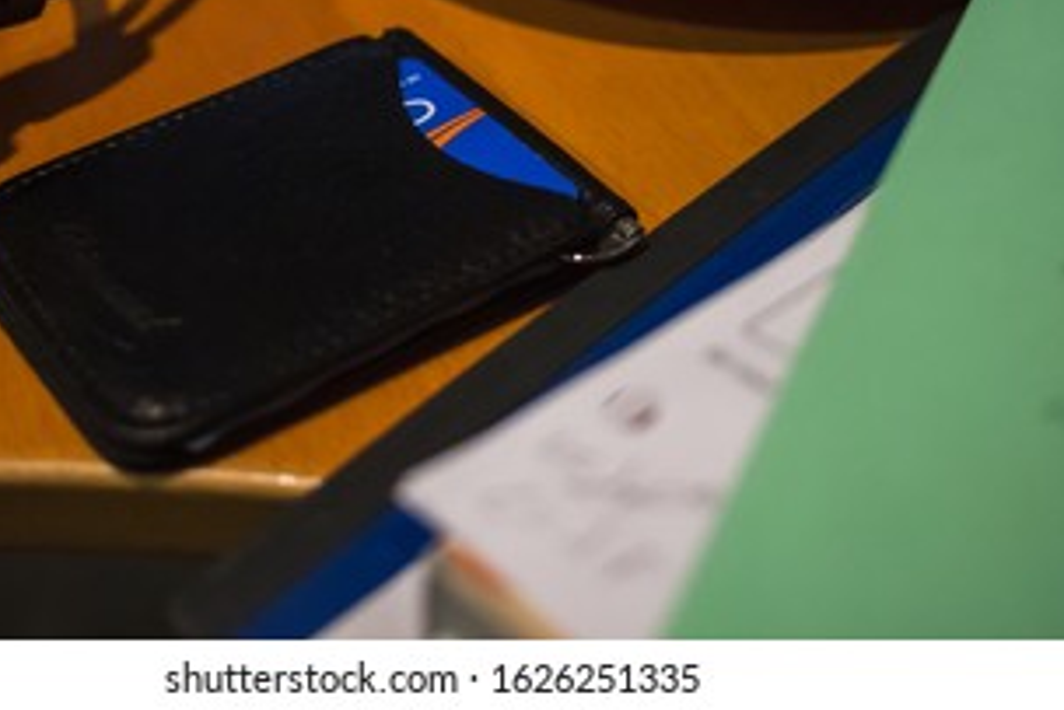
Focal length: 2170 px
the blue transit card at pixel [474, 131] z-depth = 37.8 cm.
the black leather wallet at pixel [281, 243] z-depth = 35.1 cm.
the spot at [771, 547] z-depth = 28.1 cm.
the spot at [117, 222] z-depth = 35.6 cm.
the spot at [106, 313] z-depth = 34.1 cm.
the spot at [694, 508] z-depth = 28.7 cm.
